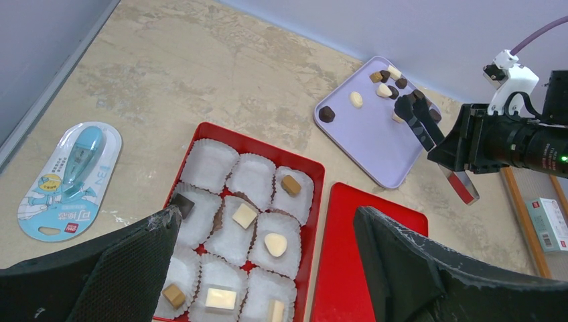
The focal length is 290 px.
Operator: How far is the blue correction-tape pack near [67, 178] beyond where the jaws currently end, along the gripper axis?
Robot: 14.6 centimetres.
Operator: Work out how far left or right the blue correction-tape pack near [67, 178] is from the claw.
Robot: 26.8 centimetres to the left.
